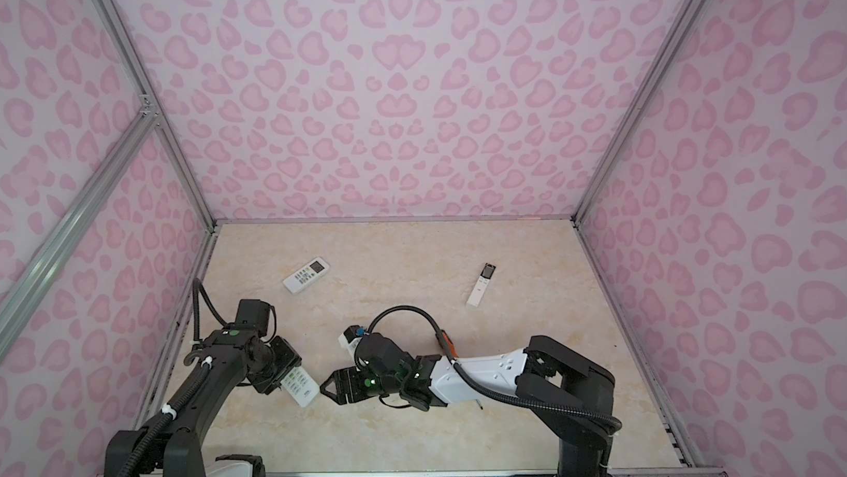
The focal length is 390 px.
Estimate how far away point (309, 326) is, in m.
0.994
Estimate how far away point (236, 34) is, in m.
0.854
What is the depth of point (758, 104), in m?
0.708
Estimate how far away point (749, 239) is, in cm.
73.1
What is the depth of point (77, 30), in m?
0.731
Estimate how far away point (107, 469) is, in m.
0.409
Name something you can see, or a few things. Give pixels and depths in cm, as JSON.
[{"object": "slim white remote with display", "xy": [483, 280], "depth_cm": 106.0}]
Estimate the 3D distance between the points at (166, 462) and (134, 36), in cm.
87.0
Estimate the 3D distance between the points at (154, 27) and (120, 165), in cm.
31.2
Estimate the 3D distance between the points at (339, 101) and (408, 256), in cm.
46.3
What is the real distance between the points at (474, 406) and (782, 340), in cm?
55.7
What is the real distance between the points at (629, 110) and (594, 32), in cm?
24.0
